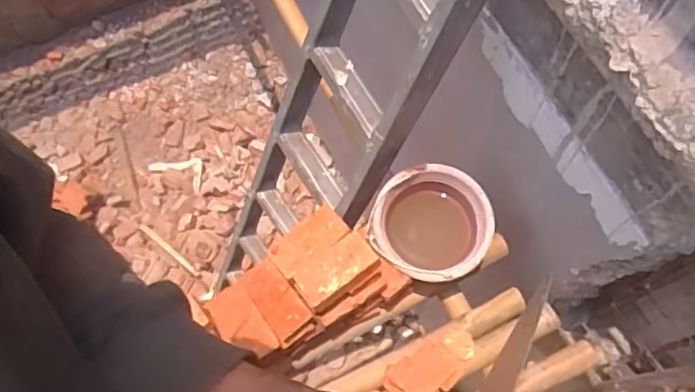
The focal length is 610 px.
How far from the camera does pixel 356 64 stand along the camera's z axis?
1.331 meters

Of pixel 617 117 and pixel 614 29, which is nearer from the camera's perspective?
pixel 614 29

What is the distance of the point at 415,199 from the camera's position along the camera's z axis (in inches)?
54.29

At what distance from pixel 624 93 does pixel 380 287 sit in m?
0.583

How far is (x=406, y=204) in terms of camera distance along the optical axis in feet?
4.573

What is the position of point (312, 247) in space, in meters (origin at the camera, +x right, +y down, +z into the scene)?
(-0.065, 0.096, 1.147)

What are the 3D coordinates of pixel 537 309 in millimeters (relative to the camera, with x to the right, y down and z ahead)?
(404, 241, 1289)

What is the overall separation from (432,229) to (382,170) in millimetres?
203

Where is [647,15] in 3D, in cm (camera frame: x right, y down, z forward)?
(37.2, -22.4, 75.5)

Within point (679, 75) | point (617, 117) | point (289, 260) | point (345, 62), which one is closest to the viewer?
point (679, 75)

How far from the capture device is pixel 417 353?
1272 mm

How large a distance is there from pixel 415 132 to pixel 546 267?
40.6 cm

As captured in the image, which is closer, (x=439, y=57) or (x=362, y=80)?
(x=439, y=57)

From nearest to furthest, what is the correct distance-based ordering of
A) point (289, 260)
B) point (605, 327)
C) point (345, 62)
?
point (289, 260)
point (345, 62)
point (605, 327)

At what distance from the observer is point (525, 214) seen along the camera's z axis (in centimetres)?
126.6

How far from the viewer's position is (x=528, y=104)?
1.097m

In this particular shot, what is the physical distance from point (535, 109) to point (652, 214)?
0.285 meters

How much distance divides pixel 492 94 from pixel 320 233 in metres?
0.426

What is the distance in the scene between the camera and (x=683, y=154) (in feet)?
2.456

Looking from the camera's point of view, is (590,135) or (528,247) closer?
(590,135)

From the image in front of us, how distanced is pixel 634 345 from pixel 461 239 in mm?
468

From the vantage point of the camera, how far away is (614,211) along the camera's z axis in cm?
98.5

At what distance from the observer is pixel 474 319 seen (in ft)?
4.355
